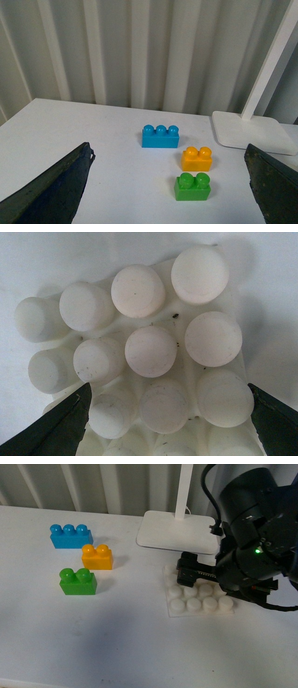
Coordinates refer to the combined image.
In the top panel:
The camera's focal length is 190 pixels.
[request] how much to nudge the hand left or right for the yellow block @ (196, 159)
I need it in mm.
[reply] 100 mm right, approximately.
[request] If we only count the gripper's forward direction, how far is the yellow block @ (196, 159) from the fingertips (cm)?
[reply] 23.8 cm in the pointing direction.
